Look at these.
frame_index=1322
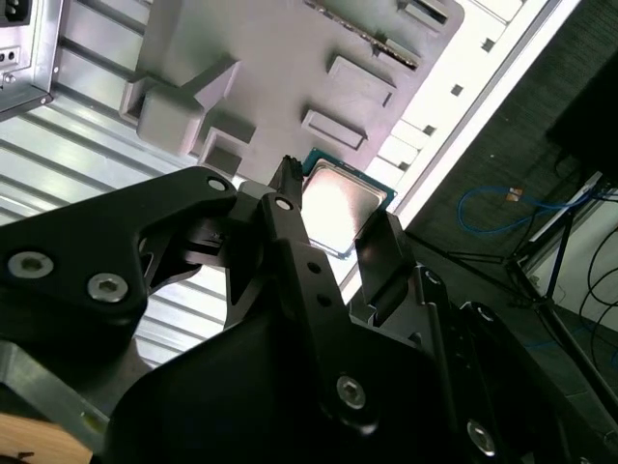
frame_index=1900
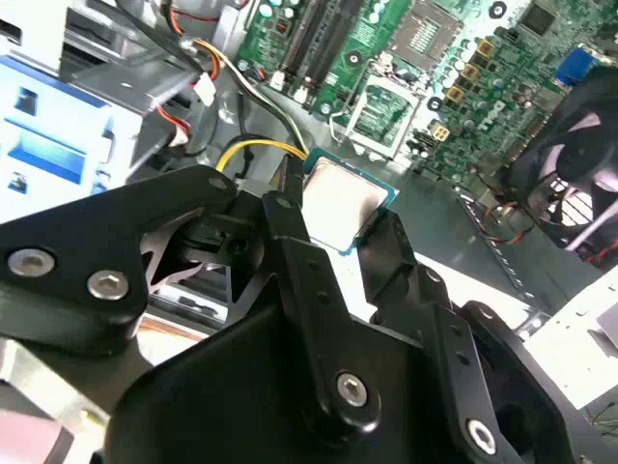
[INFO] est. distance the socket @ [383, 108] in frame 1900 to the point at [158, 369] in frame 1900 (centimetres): 122.3
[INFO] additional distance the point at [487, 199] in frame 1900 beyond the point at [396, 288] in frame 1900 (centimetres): 110.1
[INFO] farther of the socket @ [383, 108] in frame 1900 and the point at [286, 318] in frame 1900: socket @ [383, 108] in frame 1900
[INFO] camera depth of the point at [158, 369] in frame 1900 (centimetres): 6.2
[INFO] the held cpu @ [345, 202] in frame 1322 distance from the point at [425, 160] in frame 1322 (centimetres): 22.6
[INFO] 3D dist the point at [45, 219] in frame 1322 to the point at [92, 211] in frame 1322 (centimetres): 0.9
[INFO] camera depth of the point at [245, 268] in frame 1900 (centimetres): 11.4
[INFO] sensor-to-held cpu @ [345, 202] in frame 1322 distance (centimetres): 16.3
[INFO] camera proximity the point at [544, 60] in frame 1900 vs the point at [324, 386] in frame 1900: point at [324, 386] in frame 1900
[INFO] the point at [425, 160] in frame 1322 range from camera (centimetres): 36.1
